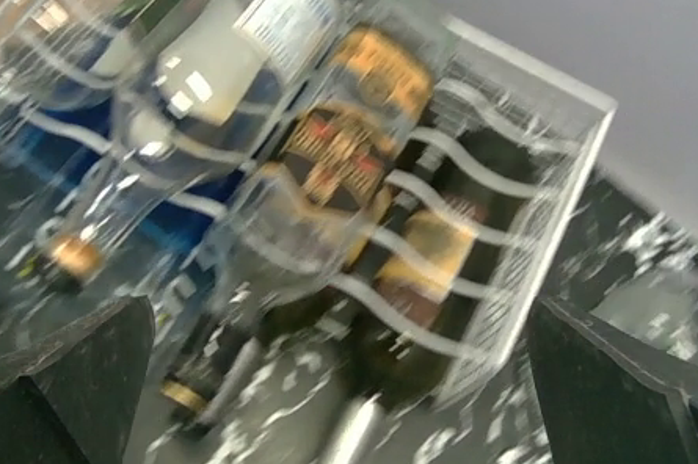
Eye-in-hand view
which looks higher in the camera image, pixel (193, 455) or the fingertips the fingertips
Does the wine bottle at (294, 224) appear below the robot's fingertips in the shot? no
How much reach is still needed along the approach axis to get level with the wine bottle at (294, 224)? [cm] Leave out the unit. 14.7
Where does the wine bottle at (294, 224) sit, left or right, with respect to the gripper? left
